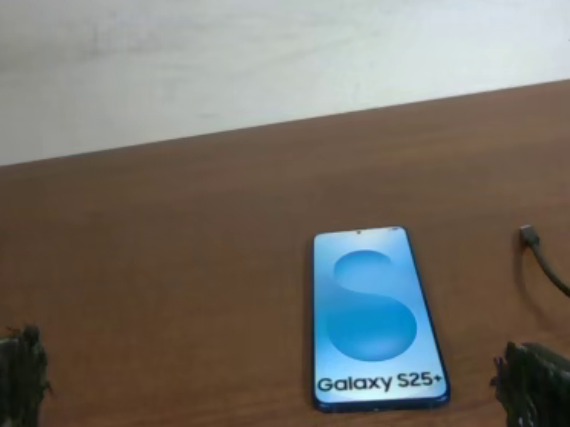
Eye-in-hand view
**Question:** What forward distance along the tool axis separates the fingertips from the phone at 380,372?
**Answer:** 5.5in

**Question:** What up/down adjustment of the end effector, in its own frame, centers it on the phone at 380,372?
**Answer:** down: 5.8in

